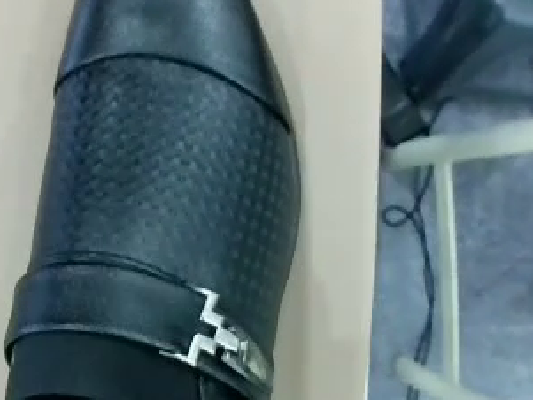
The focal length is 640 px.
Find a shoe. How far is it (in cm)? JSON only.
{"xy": [162, 246], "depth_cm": 18.9}
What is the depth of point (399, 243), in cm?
112.3
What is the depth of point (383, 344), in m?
1.154
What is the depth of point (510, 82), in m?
1.012
